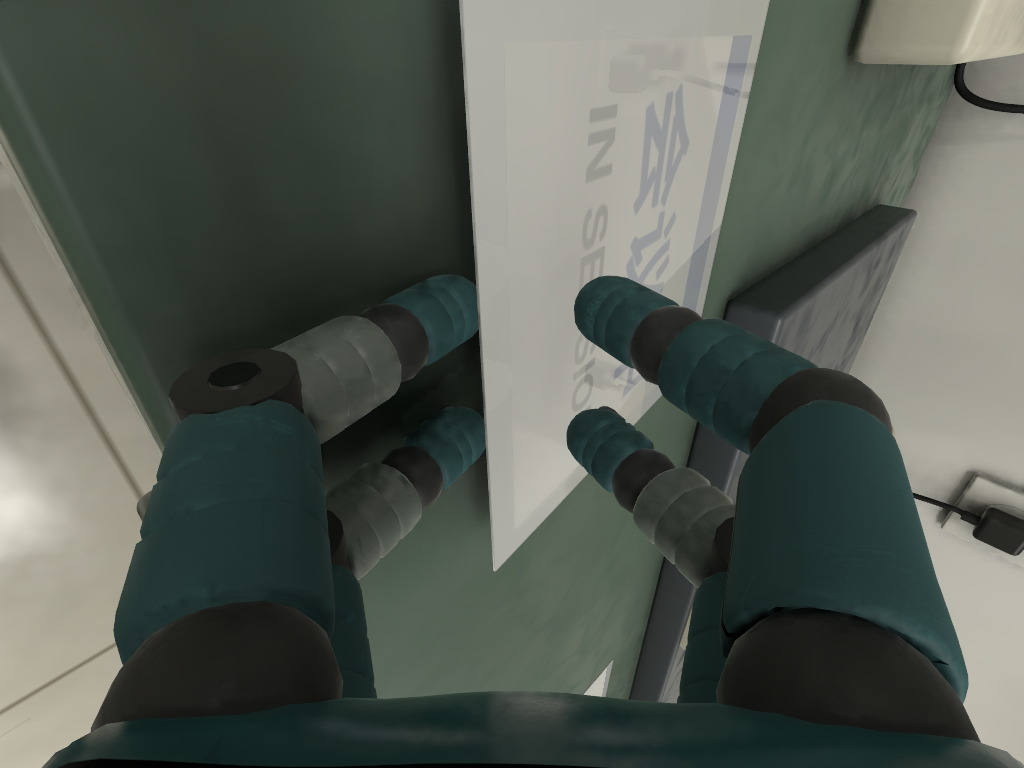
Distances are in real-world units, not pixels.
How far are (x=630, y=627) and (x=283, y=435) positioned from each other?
0.394m

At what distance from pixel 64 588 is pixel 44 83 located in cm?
111.2

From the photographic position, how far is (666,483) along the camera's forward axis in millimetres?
109

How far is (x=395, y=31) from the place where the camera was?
0.306 ft

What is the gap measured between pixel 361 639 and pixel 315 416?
0.127 feet

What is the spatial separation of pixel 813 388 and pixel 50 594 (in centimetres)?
116.4

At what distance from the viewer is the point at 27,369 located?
70.3 centimetres

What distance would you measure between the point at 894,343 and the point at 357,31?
0.644 meters

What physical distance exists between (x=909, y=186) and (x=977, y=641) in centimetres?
55.1

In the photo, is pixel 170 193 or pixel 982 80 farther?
pixel 982 80

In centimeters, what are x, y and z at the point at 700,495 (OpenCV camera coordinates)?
(3.9, 2.3, 10.6)

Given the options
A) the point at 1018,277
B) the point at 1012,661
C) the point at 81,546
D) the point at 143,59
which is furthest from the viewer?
the point at 81,546

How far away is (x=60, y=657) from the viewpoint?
2.923 feet

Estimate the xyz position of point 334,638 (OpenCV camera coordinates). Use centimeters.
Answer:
(-2.8, 4.1, 8.1)

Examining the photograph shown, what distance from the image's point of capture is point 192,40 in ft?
0.242

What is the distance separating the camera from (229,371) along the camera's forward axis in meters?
0.076

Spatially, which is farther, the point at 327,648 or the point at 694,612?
the point at 694,612

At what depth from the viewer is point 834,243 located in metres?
0.329

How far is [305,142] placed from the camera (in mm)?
90

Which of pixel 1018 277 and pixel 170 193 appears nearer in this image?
pixel 170 193

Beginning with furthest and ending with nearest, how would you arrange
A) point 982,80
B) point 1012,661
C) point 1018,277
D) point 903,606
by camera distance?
point 1012,661 → point 1018,277 → point 982,80 → point 903,606

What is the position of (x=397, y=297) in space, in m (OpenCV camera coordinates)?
(-0.023, -0.018, 0.103)

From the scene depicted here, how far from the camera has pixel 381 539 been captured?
0.106m
